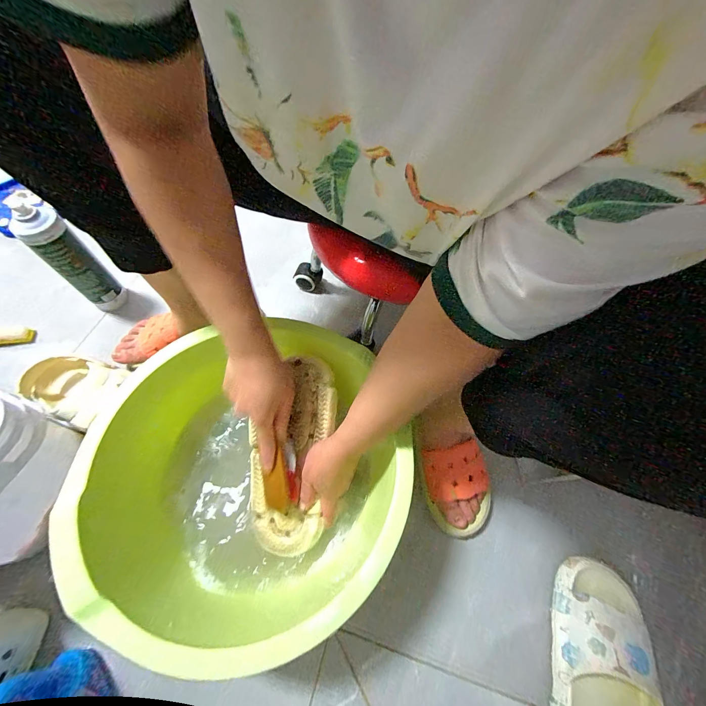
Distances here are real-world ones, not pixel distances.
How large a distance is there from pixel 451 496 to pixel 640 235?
17.01 inches

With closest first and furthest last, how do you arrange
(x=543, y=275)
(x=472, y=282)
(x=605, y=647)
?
(x=543, y=275) < (x=472, y=282) < (x=605, y=647)

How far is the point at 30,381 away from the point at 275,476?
1.403 ft

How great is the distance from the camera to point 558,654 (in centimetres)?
40.2

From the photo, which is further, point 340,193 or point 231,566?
point 231,566

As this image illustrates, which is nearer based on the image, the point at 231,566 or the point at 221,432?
the point at 231,566

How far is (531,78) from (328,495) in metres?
0.431

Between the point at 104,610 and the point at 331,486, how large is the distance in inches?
9.55

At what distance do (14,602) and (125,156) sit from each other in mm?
586

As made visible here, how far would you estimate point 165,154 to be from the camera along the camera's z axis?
0.833ft

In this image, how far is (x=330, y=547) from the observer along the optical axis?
430 millimetres

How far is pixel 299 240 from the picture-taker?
731 mm

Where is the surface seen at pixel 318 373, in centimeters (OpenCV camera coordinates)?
(-4.9, 3.0, 44.6)

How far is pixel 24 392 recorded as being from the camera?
47.9cm

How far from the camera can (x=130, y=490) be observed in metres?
0.396

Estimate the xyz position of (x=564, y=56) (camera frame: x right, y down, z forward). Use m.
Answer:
(0.071, -0.099, 0.103)

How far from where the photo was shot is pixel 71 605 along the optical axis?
28.6 centimetres

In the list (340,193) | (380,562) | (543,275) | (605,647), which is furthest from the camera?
(605,647)

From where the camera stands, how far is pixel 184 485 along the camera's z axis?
45.2 cm

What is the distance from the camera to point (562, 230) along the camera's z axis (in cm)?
13.8

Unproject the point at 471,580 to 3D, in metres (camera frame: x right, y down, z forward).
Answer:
(0.175, 0.335, 0.457)

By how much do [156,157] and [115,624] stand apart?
413 millimetres
